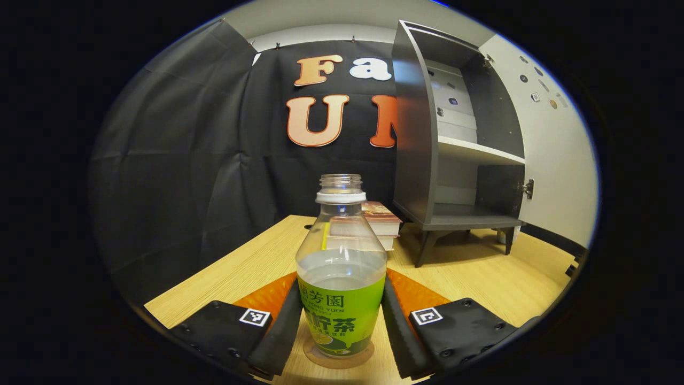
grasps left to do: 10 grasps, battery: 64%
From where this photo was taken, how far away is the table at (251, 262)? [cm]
35.6
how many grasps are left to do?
There are 10 grasps left to do.
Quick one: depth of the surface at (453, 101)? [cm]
52.4
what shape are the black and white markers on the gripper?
They're square.
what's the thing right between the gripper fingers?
It's a clear plastic bottle with a green label.
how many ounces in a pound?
There are 16 ounces in a pound.
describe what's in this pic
A gripper is around an open, partly filled bottle on a wooden surface, with an open grey cabinet and large letters on a black cloth behind it.
